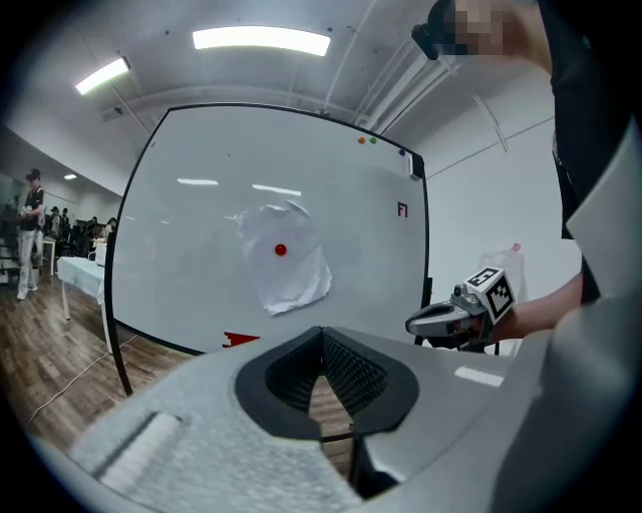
farther target (pixel (x=405, y=223), pixel (x=218, y=208)): Pixel (x=405, y=223).
pixel (x=264, y=159) distance from lens: 419 mm.
pixel (x=419, y=278) camera depth: 531 mm.
